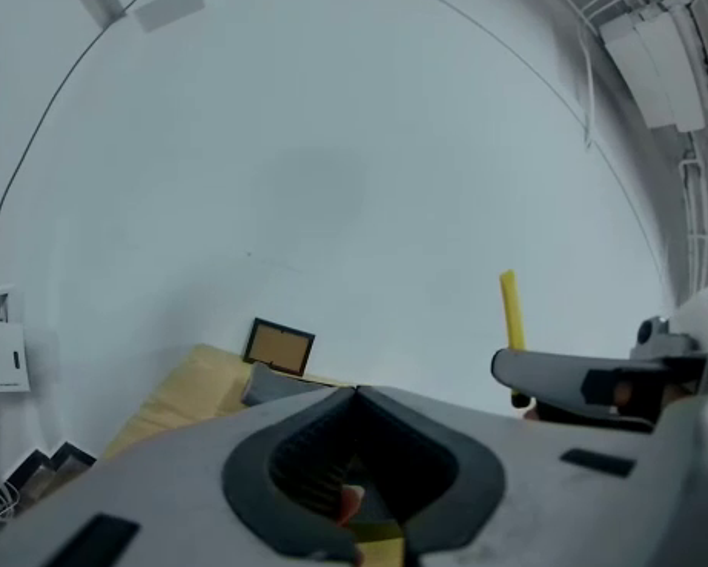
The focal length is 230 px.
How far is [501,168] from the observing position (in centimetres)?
63.1

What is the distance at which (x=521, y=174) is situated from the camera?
65.7 centimetres

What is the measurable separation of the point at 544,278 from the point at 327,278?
0.815 metres

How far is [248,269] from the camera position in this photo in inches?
19.70

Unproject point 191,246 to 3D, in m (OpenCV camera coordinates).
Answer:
(-0.371, -0.080, 0.459)

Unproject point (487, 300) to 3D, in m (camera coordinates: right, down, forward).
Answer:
(0.422, 0.057, 0.678)

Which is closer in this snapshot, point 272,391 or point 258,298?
point 272,391

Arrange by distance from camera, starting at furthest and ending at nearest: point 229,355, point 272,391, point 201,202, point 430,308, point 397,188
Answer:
point 430,308 > point 397,188 > point 229,355 > point 201,202 > point 272,391

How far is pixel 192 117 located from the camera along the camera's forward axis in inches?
16.06

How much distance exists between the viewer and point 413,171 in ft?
1.842

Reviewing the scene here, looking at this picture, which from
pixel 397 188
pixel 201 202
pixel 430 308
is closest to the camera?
pixel 201 202

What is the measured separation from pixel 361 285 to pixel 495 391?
674 mm

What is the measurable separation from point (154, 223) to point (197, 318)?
0.248 metres

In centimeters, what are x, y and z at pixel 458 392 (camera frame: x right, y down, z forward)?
(34.7, 36.8, 70.6)

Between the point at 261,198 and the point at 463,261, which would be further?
the point at 463,261

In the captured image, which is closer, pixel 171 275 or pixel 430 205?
pixel 171 275

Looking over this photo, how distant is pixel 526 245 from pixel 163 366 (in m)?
1.153

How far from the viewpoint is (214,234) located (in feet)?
1.539

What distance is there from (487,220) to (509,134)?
1.139 ft

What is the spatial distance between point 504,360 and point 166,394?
1.507 feet

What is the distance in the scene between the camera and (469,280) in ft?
2.128

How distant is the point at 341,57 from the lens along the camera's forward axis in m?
0.467

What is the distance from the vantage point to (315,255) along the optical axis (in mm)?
534
